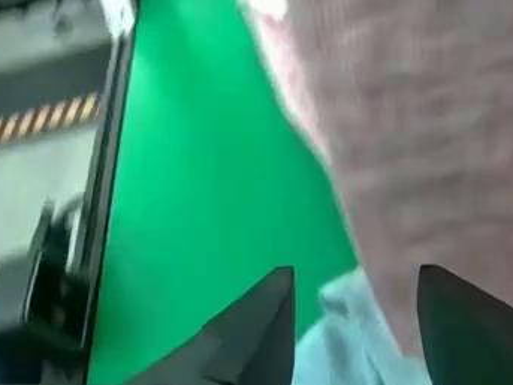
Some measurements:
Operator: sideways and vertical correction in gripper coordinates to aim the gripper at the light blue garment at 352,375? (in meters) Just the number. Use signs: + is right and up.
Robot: (0.005, -0.078)
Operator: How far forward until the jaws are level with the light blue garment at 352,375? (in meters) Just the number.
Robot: 0.069
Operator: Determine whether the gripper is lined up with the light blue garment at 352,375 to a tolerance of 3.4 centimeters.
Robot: no
